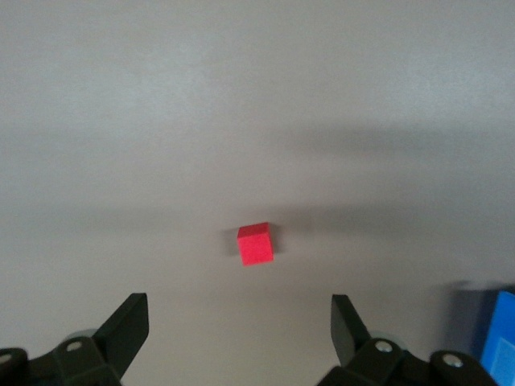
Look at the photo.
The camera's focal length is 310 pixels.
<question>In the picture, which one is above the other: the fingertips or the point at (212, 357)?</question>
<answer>The fingertips</answer>
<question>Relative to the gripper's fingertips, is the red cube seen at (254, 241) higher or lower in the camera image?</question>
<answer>Higher</answer>
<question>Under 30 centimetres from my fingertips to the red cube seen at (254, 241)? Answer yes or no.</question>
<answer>Yes</answer>
